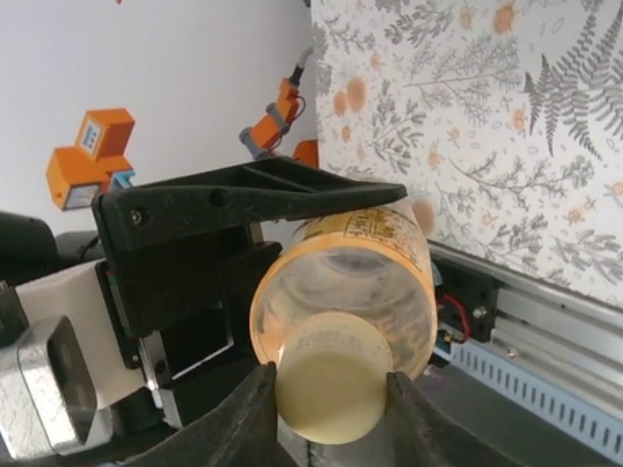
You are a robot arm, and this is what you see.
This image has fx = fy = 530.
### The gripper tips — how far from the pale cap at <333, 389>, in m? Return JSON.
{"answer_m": 0.014}

